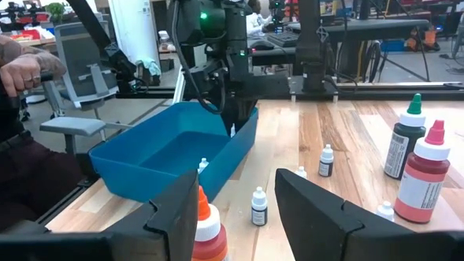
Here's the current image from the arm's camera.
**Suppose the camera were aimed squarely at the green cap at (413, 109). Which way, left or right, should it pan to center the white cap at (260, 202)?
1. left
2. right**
1

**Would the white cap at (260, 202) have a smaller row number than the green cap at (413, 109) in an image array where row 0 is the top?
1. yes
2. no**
2

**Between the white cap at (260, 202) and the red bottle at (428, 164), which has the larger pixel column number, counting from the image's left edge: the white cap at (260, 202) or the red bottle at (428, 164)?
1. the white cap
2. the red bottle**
2

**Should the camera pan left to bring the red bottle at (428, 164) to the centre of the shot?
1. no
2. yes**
1

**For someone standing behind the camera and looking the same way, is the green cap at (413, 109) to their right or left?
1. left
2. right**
2

